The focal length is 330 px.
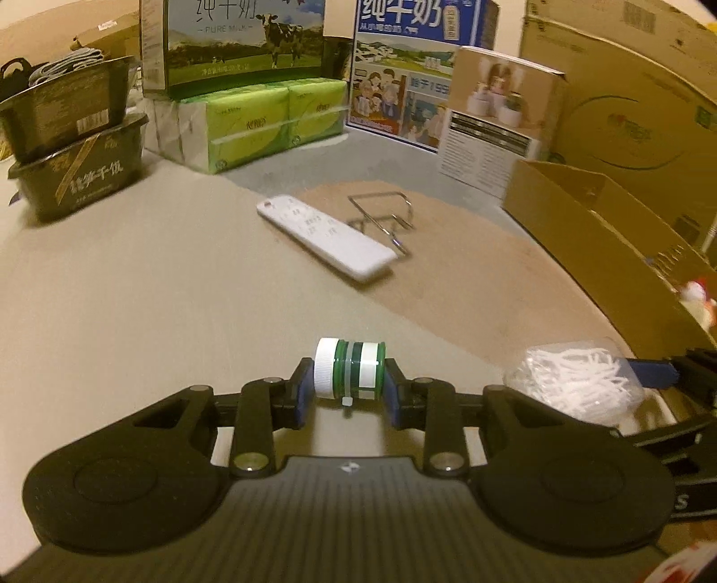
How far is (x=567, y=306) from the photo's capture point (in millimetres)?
244

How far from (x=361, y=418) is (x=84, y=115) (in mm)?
422

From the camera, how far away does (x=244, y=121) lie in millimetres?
360

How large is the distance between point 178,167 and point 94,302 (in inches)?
10.22

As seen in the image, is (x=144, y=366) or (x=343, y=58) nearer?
(x=144, y=366)

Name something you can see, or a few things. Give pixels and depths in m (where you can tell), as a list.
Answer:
- small green-and-white bottle [350,375]: 0.137 m
- metal wire rack [381,215]
- white remote control [325,238]: 0.257 m

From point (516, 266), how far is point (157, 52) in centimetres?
48.5

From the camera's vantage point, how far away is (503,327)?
0.222 m

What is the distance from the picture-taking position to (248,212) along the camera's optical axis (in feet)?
1.014

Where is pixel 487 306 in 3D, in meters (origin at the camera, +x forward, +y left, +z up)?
(0.237, -0.104, -0.017)

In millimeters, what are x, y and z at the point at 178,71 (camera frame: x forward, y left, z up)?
(311, 211, 261)

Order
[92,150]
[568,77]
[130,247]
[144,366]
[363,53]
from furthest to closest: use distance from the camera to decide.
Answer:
[363,53]
[568,77]
[92,150]
[130,247]
[144,366]

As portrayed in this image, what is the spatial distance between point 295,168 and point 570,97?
0.417m

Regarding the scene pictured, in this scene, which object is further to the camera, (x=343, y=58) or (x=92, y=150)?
(x=343, y=58)

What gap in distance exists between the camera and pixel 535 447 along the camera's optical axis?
0.058 meters

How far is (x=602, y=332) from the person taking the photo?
0.222 metres

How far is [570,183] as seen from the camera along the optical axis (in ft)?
1.201

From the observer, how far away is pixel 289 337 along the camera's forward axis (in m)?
0.200
